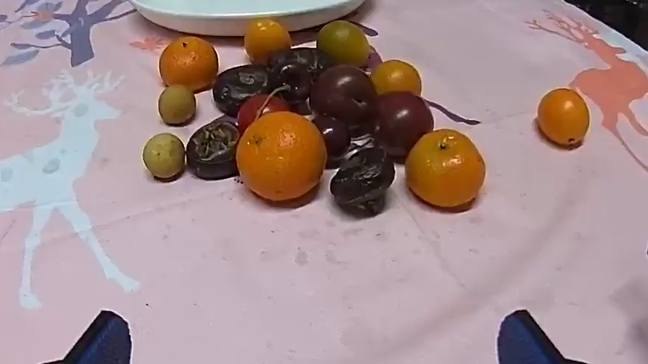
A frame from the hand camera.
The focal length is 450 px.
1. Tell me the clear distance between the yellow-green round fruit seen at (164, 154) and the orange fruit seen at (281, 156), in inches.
1.5 in
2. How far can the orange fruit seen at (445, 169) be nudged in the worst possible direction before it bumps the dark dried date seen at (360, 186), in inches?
0.5 in
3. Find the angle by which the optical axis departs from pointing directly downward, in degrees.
47°
